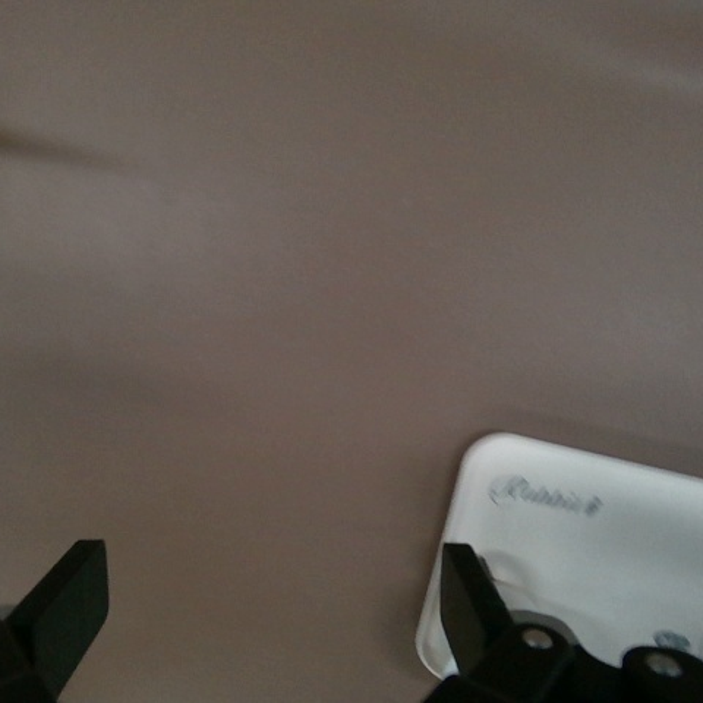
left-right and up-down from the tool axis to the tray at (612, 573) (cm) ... right by 26.1, down by 14.2
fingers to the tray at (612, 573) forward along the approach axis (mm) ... 290
